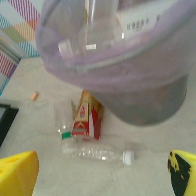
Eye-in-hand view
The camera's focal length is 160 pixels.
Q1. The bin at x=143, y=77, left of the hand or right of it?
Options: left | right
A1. right

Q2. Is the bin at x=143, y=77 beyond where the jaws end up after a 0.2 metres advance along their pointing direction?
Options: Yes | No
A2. No

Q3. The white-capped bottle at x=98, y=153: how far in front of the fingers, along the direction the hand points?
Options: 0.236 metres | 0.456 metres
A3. 0.236 metres

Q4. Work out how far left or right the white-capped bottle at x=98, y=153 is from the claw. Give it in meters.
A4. Left 0.008 metres.

